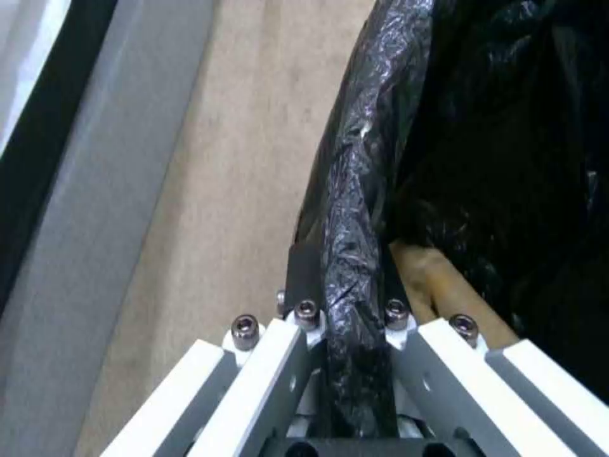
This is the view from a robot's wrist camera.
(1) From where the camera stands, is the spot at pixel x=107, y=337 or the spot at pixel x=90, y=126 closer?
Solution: the spot at pixel x=90, y=126
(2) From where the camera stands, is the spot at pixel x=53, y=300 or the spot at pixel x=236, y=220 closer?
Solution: the spot at pixel x=53, y=300
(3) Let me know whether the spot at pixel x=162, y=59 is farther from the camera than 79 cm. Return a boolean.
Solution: false
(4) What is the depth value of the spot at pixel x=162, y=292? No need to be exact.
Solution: 50 cm
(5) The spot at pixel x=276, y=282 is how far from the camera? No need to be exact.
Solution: 48 cm
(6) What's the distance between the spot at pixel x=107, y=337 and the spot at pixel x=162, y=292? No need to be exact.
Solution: 9 cm
